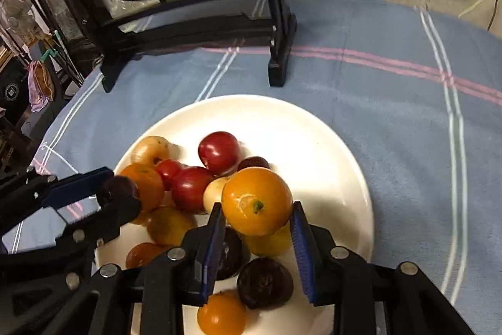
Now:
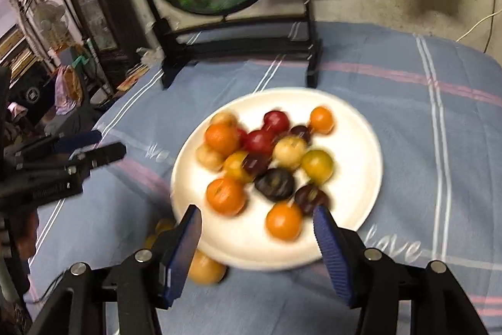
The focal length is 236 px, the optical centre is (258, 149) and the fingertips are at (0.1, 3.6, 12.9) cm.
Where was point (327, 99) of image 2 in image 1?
[294, 108]
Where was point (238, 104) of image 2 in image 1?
[173, 120]
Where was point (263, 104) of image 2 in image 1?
[208, 117]
